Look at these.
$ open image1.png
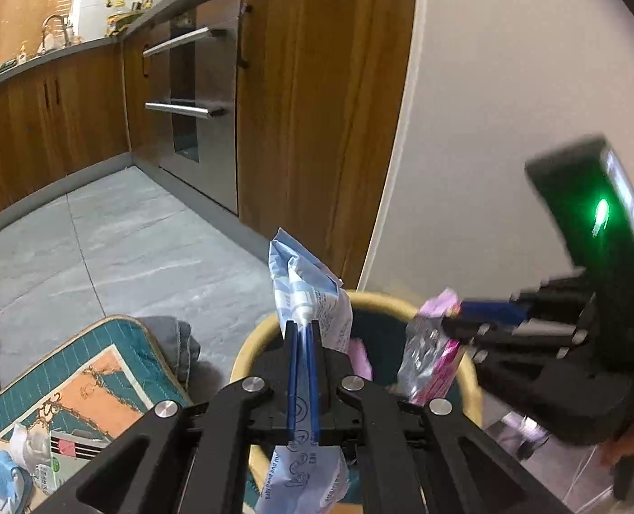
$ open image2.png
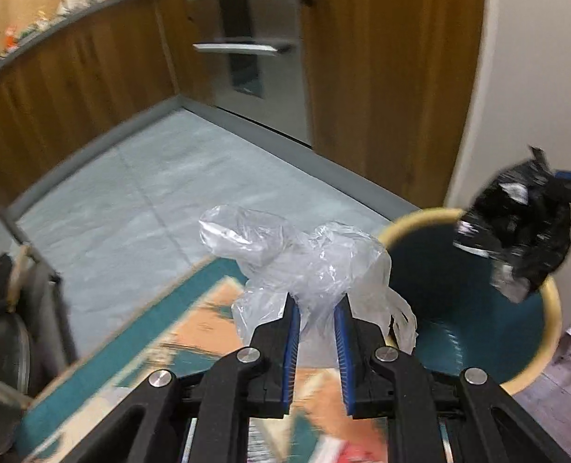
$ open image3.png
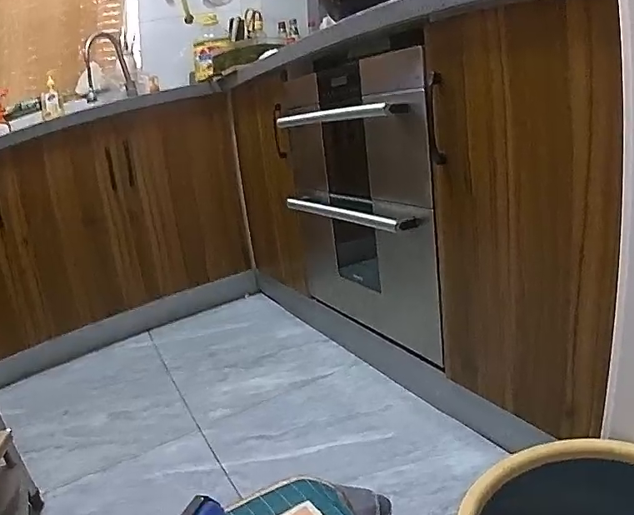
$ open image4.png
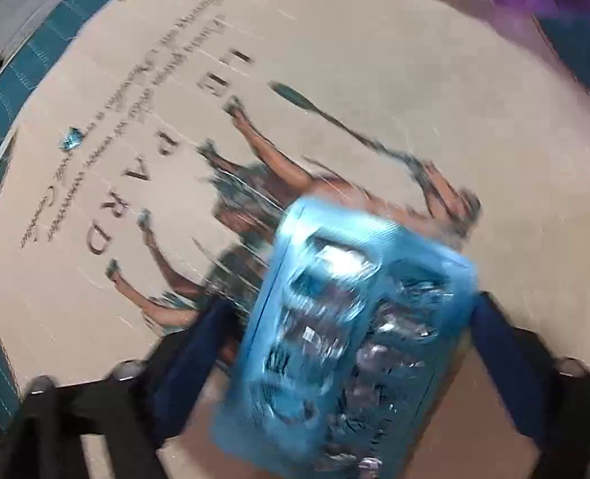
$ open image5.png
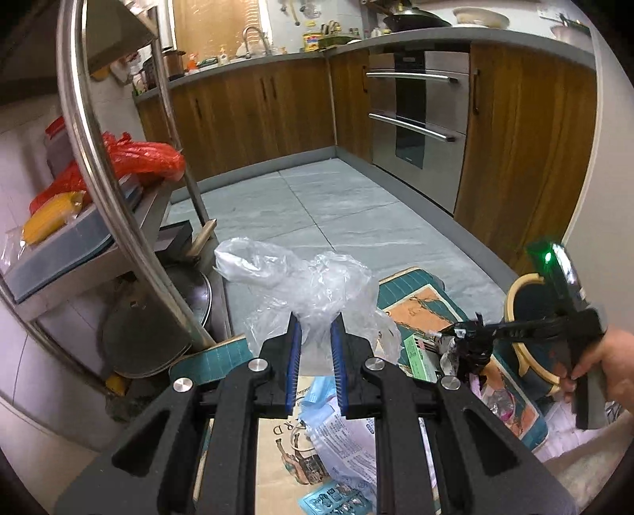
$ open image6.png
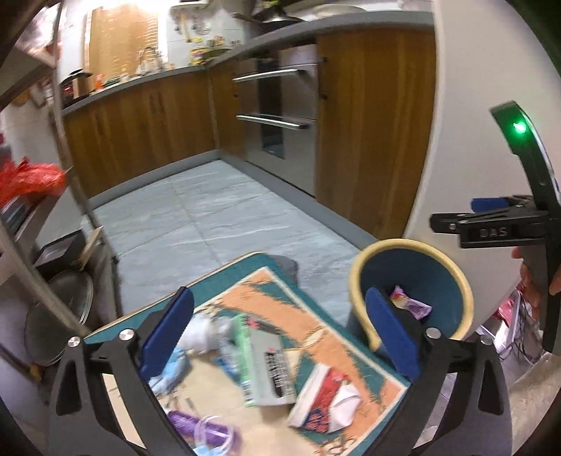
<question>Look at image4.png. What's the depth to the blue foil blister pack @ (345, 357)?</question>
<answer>Somewhere near 10.1 centimeters.</answer>
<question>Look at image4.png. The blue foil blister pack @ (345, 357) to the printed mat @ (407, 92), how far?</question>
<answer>10.5 centimeters</answer>
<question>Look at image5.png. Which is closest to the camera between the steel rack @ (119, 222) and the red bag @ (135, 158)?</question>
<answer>the steel rack</answer>
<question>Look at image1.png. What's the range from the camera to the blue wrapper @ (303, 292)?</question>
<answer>It's 14.2 centimeters away.</answer>
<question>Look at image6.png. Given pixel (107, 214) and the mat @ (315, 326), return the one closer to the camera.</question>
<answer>Going with the mat @ (315, 326).</answer>
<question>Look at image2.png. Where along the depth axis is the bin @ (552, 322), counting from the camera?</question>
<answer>Estimated at 21.2 centimeters.</answer>
